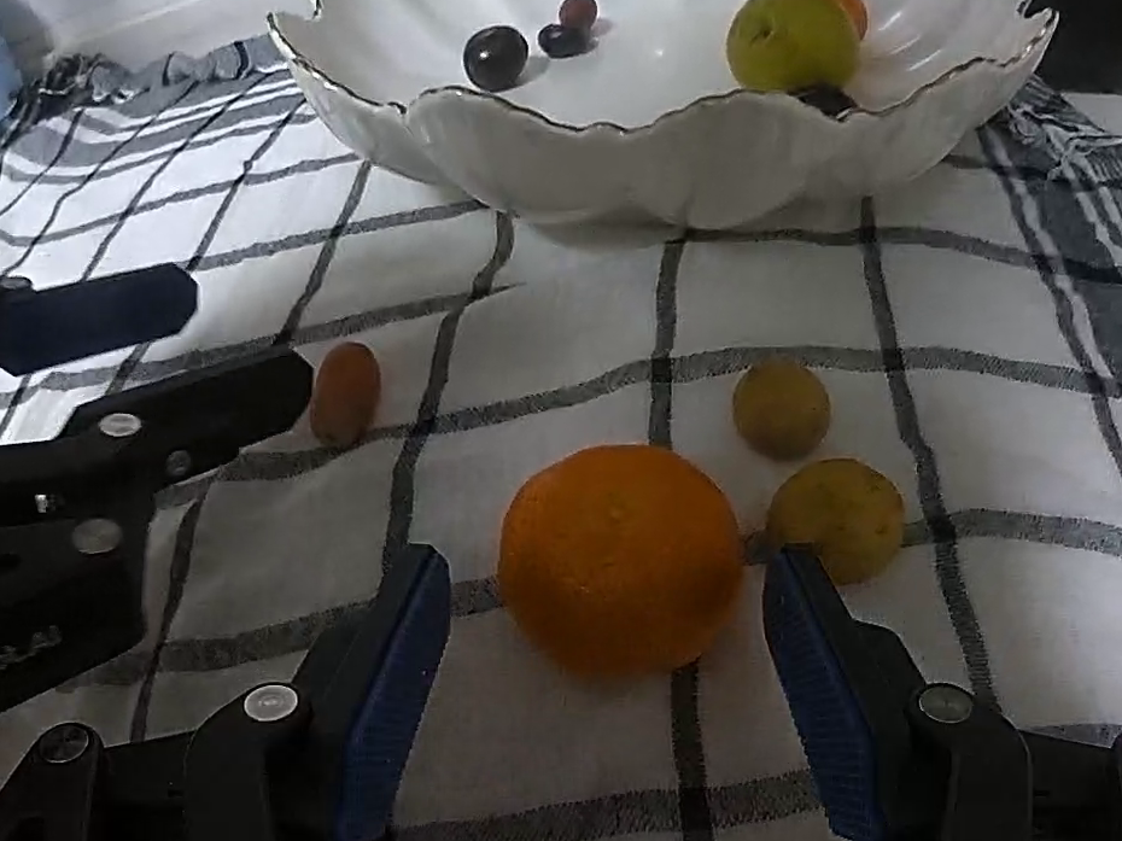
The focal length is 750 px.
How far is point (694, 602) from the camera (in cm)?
12.1
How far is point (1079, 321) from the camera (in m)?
0.190
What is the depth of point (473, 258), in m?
0.232
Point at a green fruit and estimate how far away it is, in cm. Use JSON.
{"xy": [793, 38], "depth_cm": 23.4}
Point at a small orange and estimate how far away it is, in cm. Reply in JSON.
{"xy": [619, 571], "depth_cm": 12.2}
